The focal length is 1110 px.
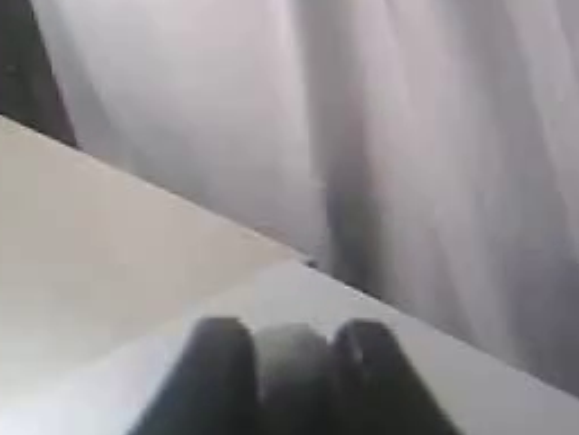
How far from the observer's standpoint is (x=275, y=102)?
1410mm

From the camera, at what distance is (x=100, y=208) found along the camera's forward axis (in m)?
1.617

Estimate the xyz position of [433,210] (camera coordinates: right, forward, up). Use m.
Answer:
(0.154, 1.186, 0.008)

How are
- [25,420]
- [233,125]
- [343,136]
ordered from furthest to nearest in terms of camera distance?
[233,125] → [343,136] → [25,420]

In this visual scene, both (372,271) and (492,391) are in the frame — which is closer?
(492,391)

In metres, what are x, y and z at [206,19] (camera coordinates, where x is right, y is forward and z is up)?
(-0.114, 1.496, 0.270)

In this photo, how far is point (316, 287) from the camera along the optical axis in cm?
118.0

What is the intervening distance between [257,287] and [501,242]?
0.278 metres

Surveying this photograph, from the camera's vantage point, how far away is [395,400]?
99 millimetres

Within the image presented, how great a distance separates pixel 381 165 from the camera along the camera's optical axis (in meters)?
1.244

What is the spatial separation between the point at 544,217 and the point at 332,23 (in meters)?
0.335

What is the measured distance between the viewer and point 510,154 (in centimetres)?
101.9

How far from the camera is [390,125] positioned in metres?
1.185

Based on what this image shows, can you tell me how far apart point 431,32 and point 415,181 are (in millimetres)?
206

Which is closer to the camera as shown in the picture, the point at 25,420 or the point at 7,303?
the point at 25,420

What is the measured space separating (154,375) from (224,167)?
1.960 ft

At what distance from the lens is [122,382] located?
3.669 ft

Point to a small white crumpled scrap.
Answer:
[287, 413]
